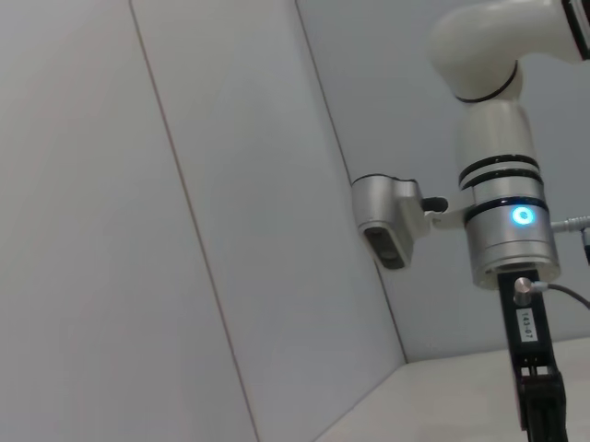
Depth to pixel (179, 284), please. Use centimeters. 55.0cm
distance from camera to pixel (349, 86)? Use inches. 33.3in
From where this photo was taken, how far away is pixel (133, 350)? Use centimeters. 49.2cm
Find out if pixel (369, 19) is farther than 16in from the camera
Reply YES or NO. YES
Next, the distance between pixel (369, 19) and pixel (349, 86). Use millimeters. 96mm
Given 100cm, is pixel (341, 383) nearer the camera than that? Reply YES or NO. YES
